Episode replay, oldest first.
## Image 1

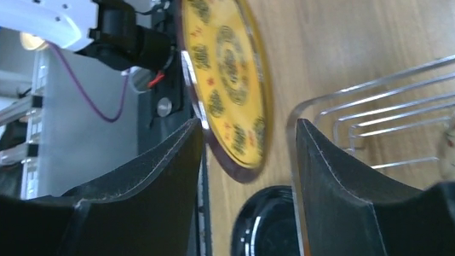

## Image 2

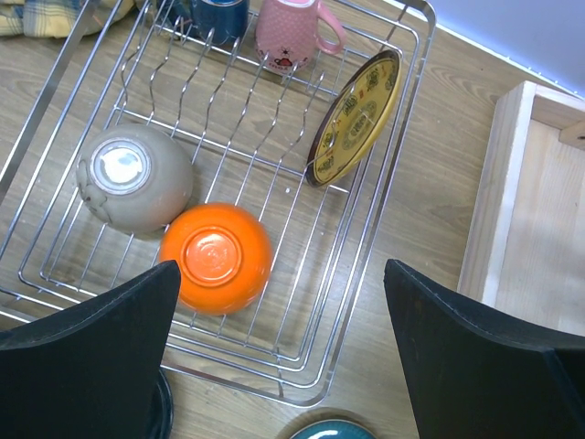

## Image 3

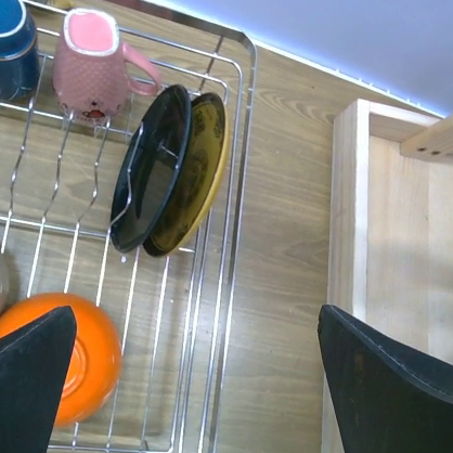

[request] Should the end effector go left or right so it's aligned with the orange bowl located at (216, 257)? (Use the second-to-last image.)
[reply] left
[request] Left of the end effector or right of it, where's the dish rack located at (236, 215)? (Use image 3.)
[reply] right
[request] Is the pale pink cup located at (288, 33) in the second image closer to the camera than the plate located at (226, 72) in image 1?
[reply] no
